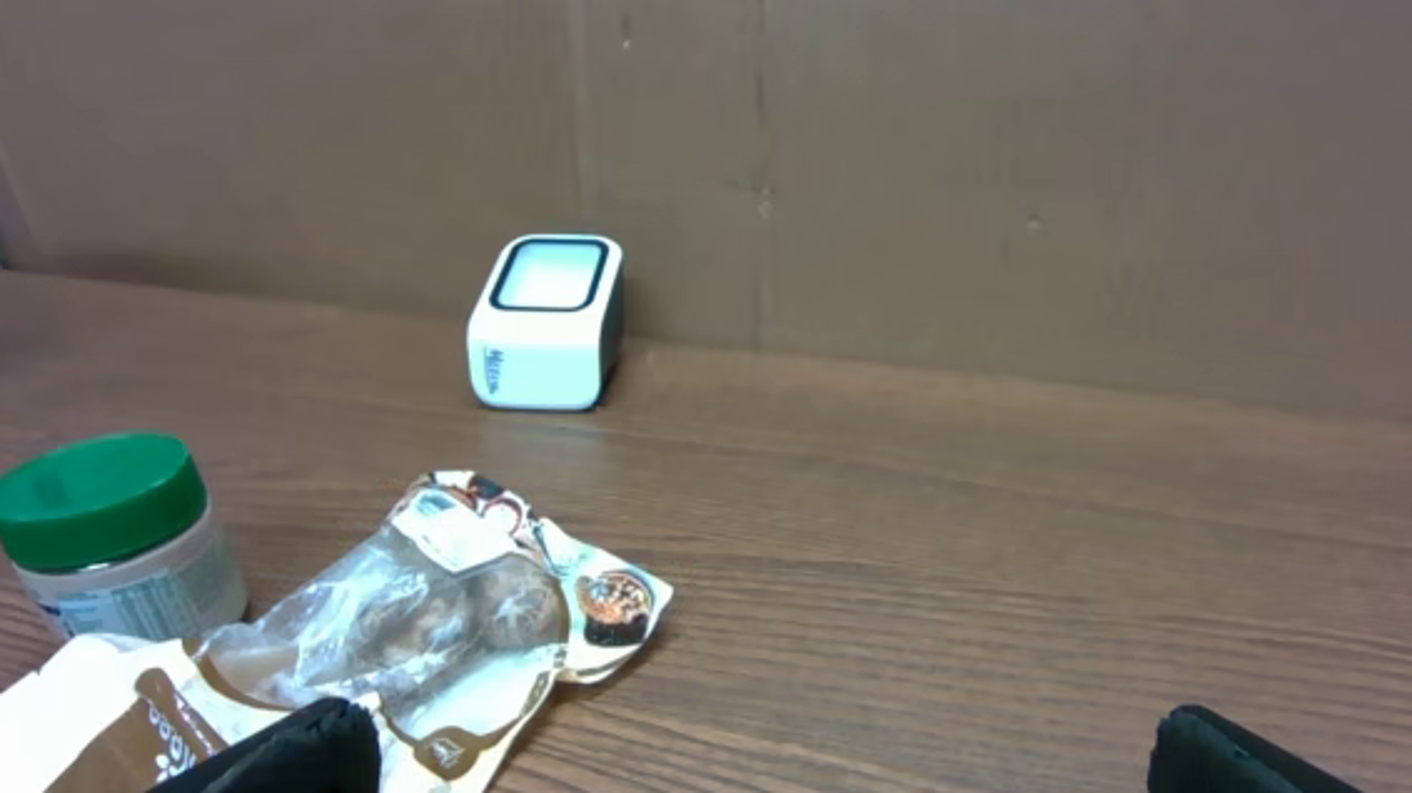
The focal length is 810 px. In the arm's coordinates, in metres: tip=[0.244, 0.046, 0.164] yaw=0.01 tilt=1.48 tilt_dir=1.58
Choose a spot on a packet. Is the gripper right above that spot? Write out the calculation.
Packet: at (472, 609)
Spot straight below the gripper: below the picture
Offset right in the picture ≈ -0.118 m
Offset up in the picture ≈ 0.184 m
Picture right, in the arm's axes = (cos(yaw), sin(yaw)) = (cos(0.01), sin(0.01)) = (1.000, 0.010)
Picture up, in the arm's axes = (-sin(yaw), cos(yaw)) = (-0.010, 1.000)
Move = offset right × picture right + offset up × picture up = -0.118 × (1.000, 0.010) + 0.184 × (-0.010, 1.000) = (-0.120, 0.183) m
New position = tip + move = (0.244, 0.046) + (-0.120, 0.183) = (0.124, 0.229) m
Distance to move = √((-0.120)² + 0.183²) = 0.219 m
Lined up (within 0.02 m)? 0.219 ≥ 0.02, so no
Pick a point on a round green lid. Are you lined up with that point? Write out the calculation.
Round green lid: at (103, 497)
Spot straight below the gripper: below the picture
Offset right in the picture ≈ -0.248 m
Offset up in the picture ≈ 0.183 m
Picture right, in the arm's axes = (cos(yaw), sin(yaw)) = (cos(0.01), sin(0.01)) = (1.000, 0.010)
Picture up, in the arm's axes = (-sin(yaw), cos(yaw)) = (-0.010, 1.000)
Move = offset right × picture right + offset up × picture up = -0.248 × (1.000, 0.010) + 0.183 × (-0.010, 1.000) = (-0.250, 0.181) m
New position = tip + move = (0.244, 0.046) + (-0.250, 0.181) = (-0.006, 0.227) m
Distance to move = √((-0.250)² + 0.181²) = 0.309 m
Lined up (within 0.02 m)? 0.309 ≥ 0.02, so no
